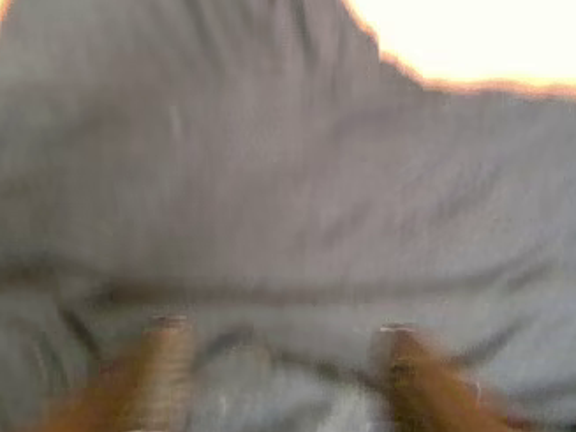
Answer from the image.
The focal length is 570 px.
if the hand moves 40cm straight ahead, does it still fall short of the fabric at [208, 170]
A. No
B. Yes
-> A
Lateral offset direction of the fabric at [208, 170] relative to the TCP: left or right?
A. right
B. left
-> B
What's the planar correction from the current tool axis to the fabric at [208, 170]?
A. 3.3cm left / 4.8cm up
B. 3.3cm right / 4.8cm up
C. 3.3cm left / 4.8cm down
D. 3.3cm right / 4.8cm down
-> C
